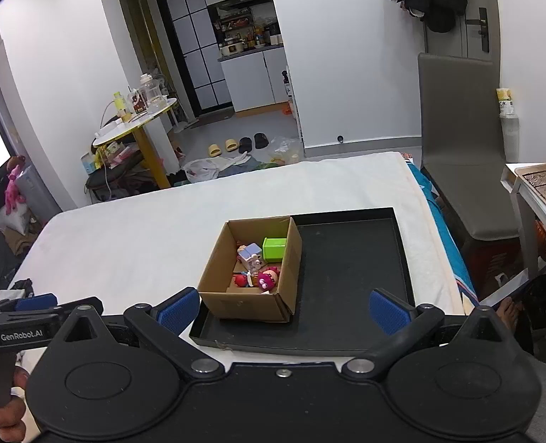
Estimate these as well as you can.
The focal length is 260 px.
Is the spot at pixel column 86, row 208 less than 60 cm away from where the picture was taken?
No.
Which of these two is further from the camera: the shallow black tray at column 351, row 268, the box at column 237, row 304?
The shallow black tray.
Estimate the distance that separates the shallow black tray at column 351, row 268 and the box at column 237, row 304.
24.7 cm.
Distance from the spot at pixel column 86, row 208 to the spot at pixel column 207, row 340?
114.0 cm.
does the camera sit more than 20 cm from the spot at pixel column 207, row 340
Yes.
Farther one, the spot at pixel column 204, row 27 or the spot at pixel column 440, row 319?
The spot at pixel column 204, row 27.
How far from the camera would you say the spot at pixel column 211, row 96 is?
315.4 cm.
